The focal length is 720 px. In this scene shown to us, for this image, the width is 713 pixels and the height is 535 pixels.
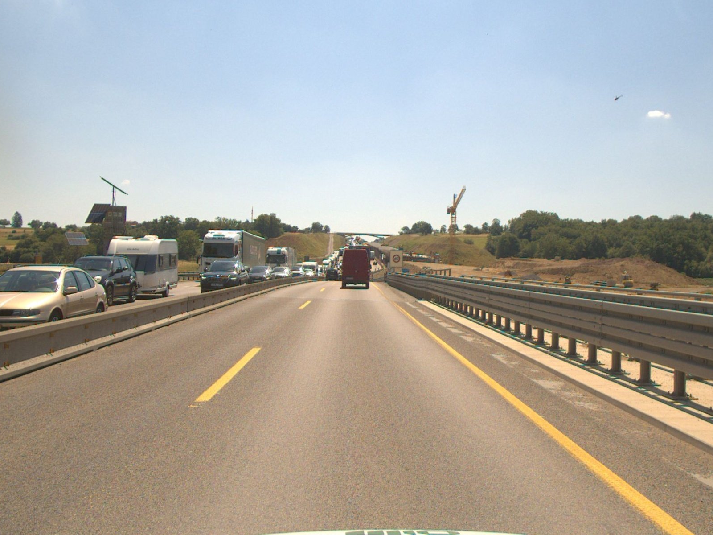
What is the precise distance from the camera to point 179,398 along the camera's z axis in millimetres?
8331

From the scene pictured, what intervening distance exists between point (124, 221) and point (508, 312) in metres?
34.8

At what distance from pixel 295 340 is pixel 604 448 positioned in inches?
364

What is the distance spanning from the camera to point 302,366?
11020mm

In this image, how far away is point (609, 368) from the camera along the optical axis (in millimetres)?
10625

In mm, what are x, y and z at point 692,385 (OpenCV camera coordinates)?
(4324, 1451, 9231)

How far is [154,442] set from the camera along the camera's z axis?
633 cm

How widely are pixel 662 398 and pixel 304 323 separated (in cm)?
1212

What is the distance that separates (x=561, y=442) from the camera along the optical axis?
632 cm

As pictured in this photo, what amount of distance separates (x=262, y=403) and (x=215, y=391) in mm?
991

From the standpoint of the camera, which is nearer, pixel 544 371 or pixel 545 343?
pixel 544 371

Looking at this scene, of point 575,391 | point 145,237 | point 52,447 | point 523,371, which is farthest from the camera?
point 145,237

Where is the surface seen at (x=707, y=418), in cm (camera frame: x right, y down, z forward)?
(350, 143, 715)

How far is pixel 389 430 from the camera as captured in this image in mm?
6829

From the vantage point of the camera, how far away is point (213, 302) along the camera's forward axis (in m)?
24.2

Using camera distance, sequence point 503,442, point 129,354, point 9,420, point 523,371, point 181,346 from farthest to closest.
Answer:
point 181,346
point 129,354
point 523,371
point 9,420
point 503,442

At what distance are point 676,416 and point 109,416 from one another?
572 centimetres

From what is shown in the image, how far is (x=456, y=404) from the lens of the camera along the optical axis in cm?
819

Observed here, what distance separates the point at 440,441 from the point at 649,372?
4415 millimetres

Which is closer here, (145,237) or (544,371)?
(544,371)

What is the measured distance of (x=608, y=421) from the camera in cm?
728

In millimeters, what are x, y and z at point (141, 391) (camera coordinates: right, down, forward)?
(-2573, 1415, 8631)

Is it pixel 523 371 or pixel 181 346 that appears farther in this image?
pixel 181 346
